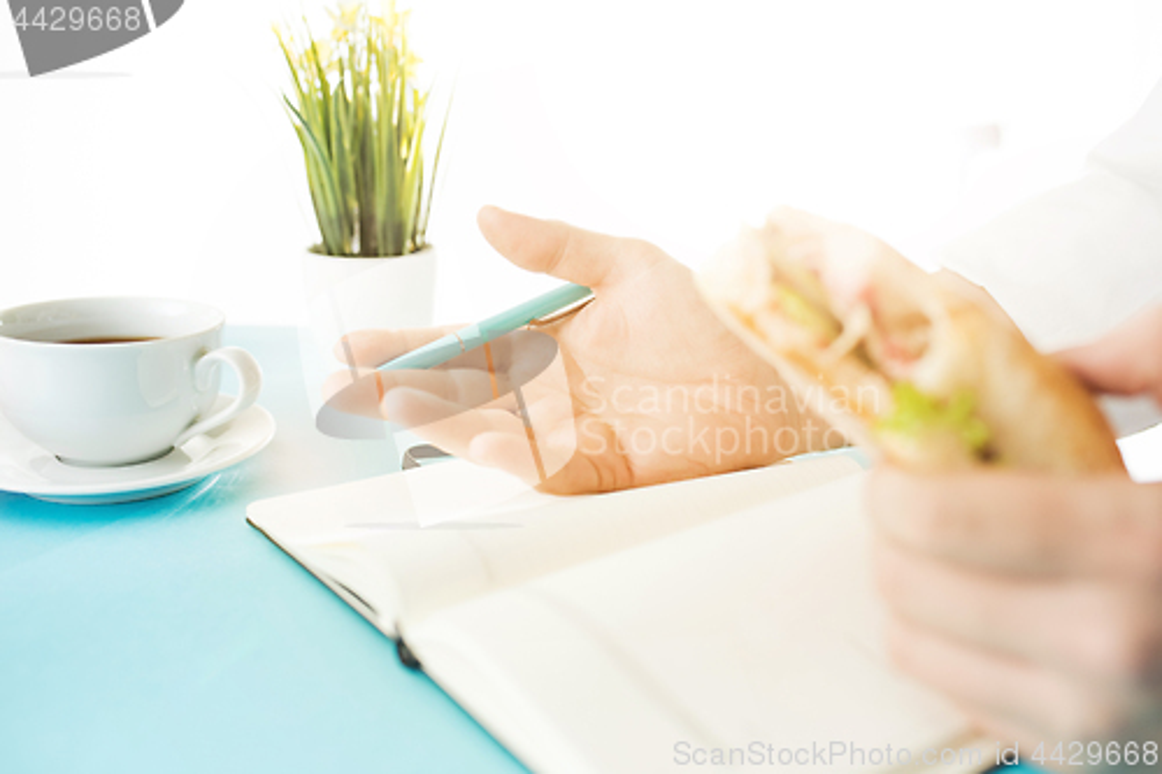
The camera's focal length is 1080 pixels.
Query: Please tell me the depth of the blue pen @ 489,328 as seen from the camera.
[1] 128.9 cm [2] 77.3 cm [3] 46.4 cm
Result: 3
Query: Determine whether the sandwich @ 902,352 is positioned farther from the camera than the white flower pot @ 359,305.
[1] Yes [2] No
Result: 2
Query: Guess how far the point at 296,552 is from the lens.
[1] 19.4 cm [2] 10.2 cm [3] 69.8 cm [4] 36.8 cm
Result: 4
Query: How long would a straight line from the white flower pot @ 359,305 to the blue pen @ 489,328 be?
[1] 31.6 cm [2] 48.9 cm [3] 13.2 cm [4] 20.4 cm
Result: 3
Query: how far the point at 296,552 from the sandwich @ 902,352
[1] 20.9 cm [2] 37.0 cm
Result: 1
Query: Tell me: the point at 170,366 or the point at 533,384, which is nearer the camera?
[1] the point at 533,384 [2] the point at 170,366
Result: 2
Query: Tell me how far into the scene the point at 1109,303 sits, measured from the camera.
[1] 50.8 cm [2] 172.7 cm [3] 93.7 cm
Result: 1
Query: Distance from the point at 170,366 to the point at 533,384?
[1] 7.1 cm [2] 15.2 cm [3] 3.3 cm
Result: 2
